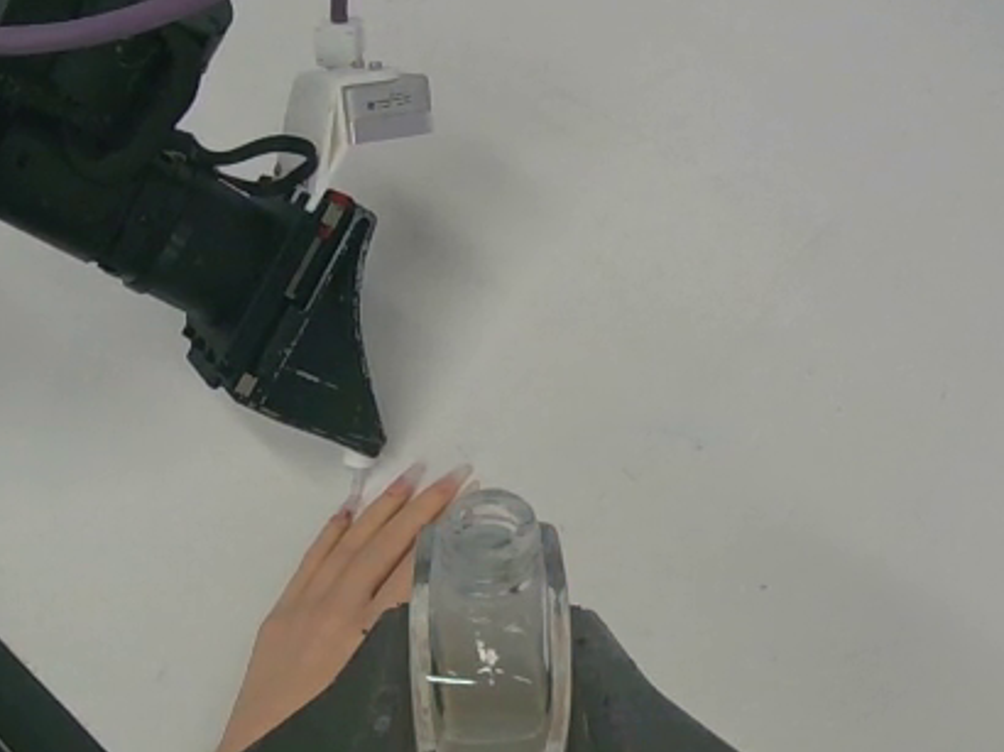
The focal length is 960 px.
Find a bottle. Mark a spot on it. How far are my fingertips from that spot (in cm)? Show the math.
Where the fingertips would meet: at (493, 630), depth: about 14.9 cm
Bottle: at (490, 603), depth: about 11.7 cm
Ahead = object depth - fingertip depth = 11.7 - 14.9 = -3.2 cm
Right of the fingertips: about 0.0 cm
Down from the fingertips: about -0.7 cm
Distance = sqrt(ahead^2 + right^2 + down^2) = sqrt((-3.2)^2 + 0.0^2 + (-0.7)^2) = 3.3 cm
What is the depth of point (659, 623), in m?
0.449
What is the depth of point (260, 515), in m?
0.499
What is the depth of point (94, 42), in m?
0.294
